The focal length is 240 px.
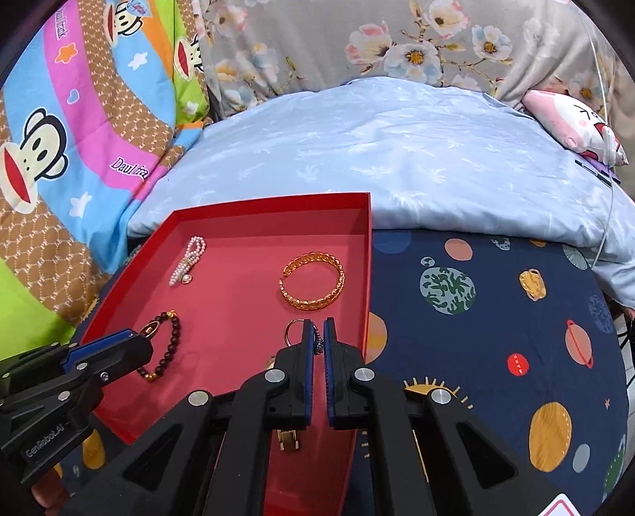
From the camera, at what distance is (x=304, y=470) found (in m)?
0.110

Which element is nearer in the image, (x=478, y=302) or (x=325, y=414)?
(x=325, y=414)

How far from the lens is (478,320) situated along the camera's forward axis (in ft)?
0.530

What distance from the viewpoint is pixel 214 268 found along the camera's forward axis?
25.0 centimetres

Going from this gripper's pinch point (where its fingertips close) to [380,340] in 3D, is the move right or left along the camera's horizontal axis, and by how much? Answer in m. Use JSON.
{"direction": "right", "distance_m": 0.043}

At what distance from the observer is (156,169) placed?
41.4cm

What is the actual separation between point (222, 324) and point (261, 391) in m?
0.144

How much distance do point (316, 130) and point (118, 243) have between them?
1.402 feet

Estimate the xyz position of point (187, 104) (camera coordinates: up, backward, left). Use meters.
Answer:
(0.557, -0.615, 0.448)

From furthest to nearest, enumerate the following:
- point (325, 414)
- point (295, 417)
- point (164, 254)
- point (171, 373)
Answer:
point (164, 254) > point (171, 373) > point (325, 414) > point (295, 417)

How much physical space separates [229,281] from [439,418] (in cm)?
21.8

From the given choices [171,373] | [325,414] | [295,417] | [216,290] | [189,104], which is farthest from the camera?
[189,104]

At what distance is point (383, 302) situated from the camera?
7.50 inches

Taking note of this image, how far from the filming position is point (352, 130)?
1.356ft

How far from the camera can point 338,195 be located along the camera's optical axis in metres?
0.224

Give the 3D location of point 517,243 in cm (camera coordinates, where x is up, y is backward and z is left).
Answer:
(2.6, -21.0, -22.5)

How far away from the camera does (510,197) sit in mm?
217

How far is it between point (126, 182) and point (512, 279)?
0.618 meters

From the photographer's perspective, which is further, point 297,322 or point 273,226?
point 273,226

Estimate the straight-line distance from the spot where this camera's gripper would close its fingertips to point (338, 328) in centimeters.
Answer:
5.4

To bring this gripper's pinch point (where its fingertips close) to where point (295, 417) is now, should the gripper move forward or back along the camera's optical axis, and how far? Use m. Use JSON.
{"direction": "back", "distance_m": 0.063}

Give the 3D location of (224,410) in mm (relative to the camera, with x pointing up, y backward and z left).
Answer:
(-47, -66, 31)

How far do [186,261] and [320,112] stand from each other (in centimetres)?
56.8

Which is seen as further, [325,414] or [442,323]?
[442,323]

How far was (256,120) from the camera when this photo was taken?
2.070 feet

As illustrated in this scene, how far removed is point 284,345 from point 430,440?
0.447 ft

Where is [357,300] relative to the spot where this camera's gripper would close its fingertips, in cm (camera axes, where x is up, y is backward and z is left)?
(1.0, -6.6, -3.0)
